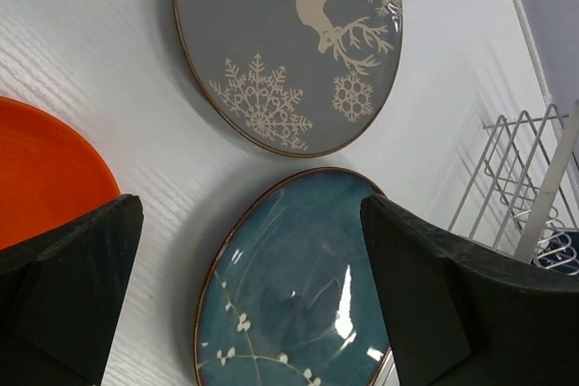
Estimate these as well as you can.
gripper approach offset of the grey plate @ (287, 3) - 18.8 cm
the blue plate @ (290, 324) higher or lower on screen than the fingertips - lower
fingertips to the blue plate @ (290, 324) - 20.4 cm
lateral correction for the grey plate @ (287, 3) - right
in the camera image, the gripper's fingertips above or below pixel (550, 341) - above
